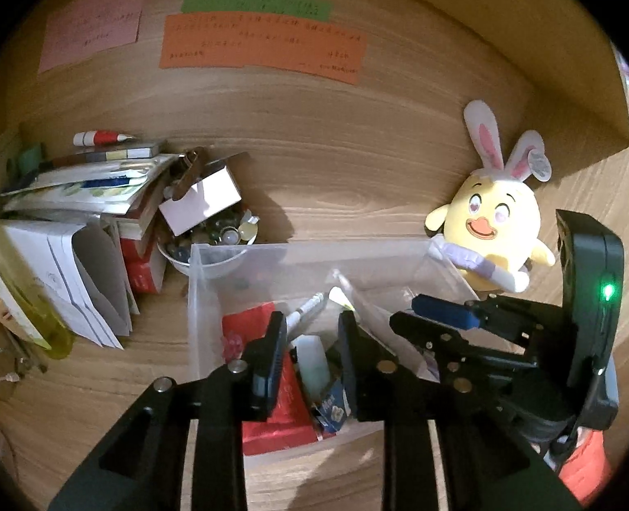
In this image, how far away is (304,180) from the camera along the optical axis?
0.976ft

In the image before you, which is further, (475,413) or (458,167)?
(458,167)

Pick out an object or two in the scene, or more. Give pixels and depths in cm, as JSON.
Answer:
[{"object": "red packet", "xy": [249, 323], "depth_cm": 20.8}]

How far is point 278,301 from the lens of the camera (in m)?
0.258

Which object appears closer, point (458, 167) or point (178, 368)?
point (178, 368)

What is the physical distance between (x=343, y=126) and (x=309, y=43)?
105mm

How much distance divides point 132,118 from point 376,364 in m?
0.298

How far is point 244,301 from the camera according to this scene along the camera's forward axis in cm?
24.4

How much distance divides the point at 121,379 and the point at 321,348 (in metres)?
0.184

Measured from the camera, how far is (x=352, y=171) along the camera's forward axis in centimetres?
30.5

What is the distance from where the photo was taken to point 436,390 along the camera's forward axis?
0.069m

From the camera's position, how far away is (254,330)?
20.1 cm

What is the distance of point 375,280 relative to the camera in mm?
287

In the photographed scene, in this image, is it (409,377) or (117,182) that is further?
(117,182)

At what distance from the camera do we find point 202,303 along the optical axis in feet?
0.551

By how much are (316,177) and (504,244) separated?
10.33 inches

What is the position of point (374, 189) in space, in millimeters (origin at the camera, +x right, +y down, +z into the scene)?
(82, -90, 332)

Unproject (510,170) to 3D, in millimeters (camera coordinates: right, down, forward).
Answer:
(290, -126, 273)
